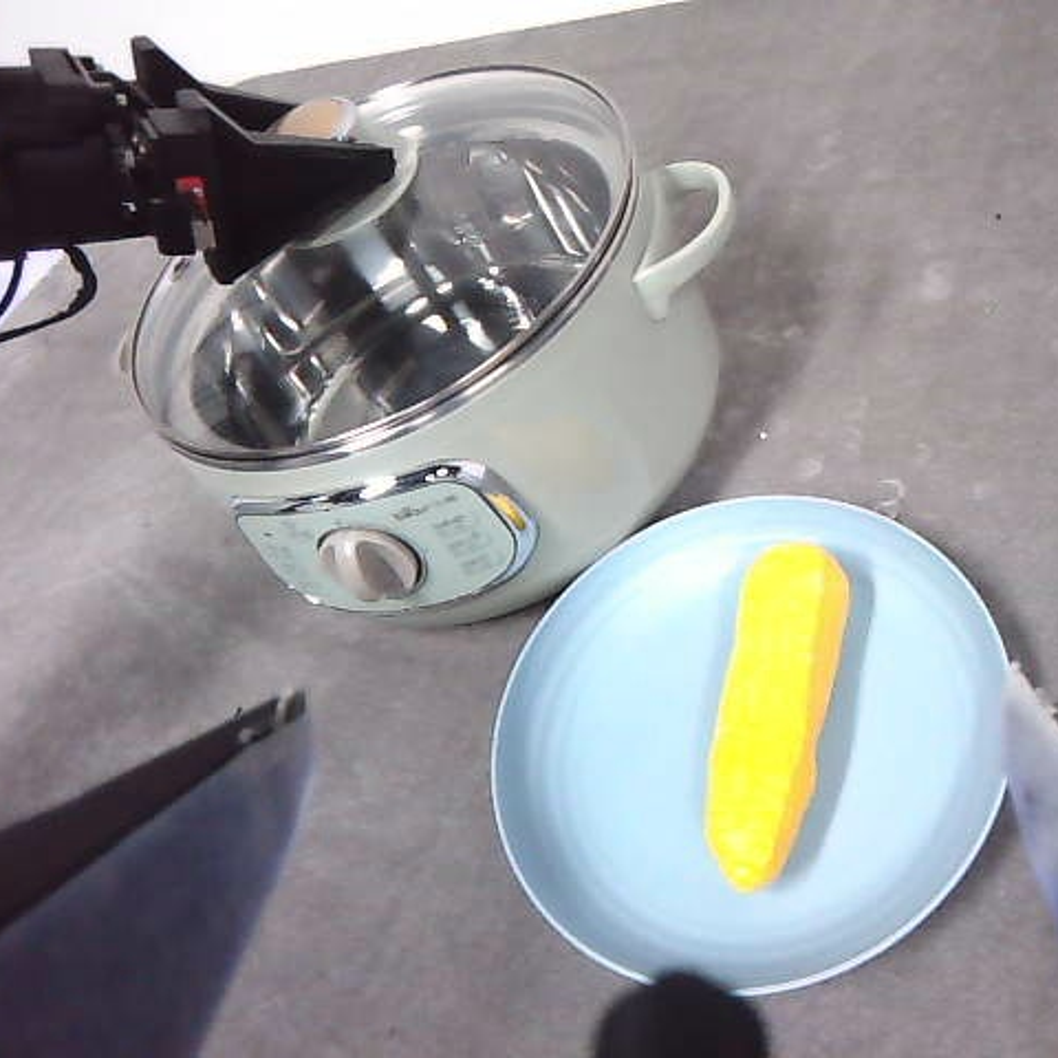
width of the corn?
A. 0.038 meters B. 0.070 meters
A
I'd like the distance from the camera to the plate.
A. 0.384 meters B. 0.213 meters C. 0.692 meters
A
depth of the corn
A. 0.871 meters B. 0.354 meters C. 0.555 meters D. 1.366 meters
B
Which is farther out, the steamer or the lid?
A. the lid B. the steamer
A
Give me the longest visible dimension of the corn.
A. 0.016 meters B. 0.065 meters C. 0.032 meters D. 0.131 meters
D
